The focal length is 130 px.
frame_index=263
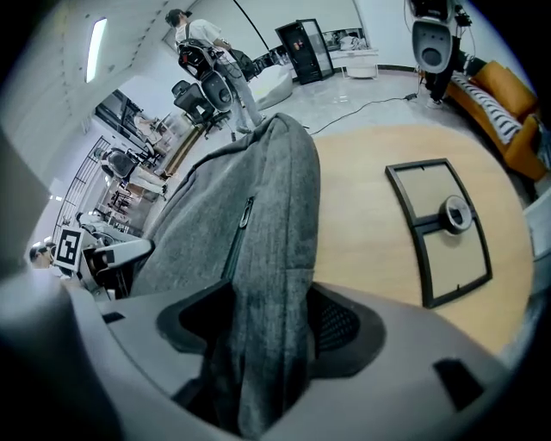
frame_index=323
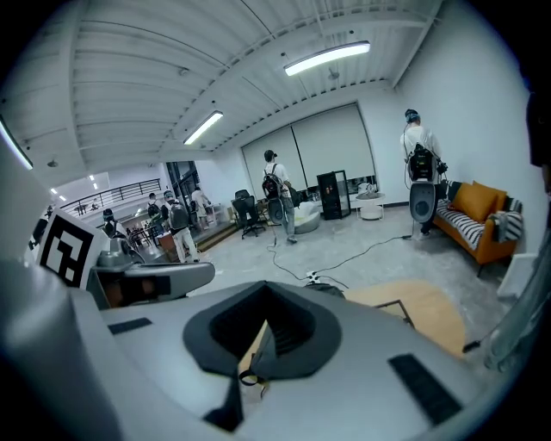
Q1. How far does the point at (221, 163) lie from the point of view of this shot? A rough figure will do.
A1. ~3719 mm

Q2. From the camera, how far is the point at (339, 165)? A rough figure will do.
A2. ~2589 mm

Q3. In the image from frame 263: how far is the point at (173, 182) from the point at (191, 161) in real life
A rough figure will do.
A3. ~534 mm

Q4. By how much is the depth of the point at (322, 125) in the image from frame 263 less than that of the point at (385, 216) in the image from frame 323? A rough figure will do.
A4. 1024 mm

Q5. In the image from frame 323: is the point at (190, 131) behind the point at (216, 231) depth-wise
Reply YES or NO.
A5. NO

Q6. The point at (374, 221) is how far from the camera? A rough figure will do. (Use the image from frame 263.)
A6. ~145 mm

